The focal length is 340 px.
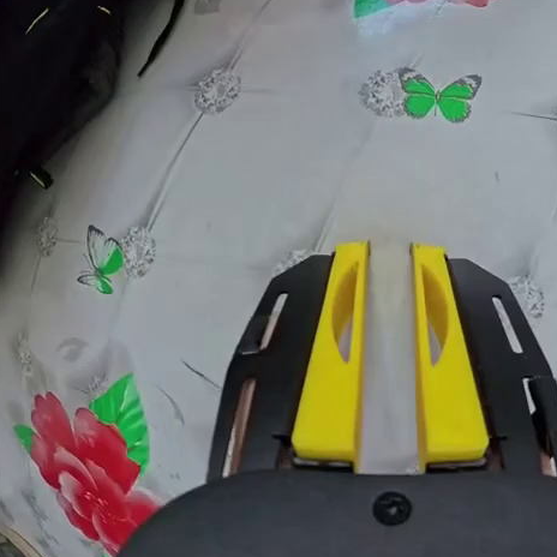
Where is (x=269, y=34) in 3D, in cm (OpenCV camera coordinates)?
(-1.6, -14.7, 17.9)

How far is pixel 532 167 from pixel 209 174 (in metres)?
0.18

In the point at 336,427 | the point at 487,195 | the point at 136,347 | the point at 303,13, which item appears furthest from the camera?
the point at 136,347

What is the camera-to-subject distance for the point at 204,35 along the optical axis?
197 millimetres

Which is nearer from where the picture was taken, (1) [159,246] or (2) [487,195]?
(2) [487,195]

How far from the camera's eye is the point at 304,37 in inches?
6.70

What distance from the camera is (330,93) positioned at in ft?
0.54

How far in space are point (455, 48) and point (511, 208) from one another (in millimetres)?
95

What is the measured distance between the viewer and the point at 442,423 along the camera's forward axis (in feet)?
0.20

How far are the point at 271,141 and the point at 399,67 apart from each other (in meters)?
0.08

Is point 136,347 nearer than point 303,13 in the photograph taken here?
No

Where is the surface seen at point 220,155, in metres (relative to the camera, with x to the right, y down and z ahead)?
(-0.036, -0.068, 0.190)

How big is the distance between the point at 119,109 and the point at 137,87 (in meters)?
0.02

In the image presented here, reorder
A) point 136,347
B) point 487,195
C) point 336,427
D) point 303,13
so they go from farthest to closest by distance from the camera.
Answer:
point 136,347 > point 303,13 > point 487,195 > point 336,427

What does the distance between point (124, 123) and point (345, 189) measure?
0.554 ft

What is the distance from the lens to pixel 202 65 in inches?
7.74

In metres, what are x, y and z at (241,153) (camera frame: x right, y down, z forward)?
(-0.023, -0.068, 0.185)

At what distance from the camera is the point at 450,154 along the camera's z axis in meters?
0.14

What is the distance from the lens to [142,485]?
22.9 centimetres

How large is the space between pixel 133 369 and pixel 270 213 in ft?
0.45

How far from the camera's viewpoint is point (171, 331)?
0.20 metres

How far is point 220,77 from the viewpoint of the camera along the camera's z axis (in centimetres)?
19.1

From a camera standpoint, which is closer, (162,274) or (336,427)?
(336,427)
